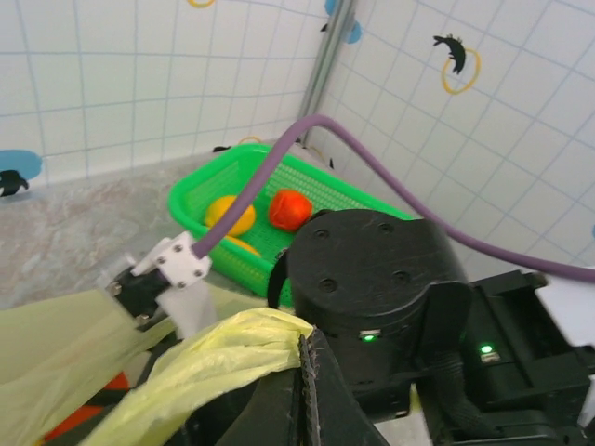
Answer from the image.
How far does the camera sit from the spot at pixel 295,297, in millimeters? 142 mm.
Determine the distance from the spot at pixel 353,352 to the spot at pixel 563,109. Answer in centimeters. 65.7 cm.
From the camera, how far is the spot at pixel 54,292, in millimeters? 439 mm.
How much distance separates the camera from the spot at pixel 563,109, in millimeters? 588 mm.
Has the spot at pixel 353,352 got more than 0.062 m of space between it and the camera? Yes.
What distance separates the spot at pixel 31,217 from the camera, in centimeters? 51.1 cm.
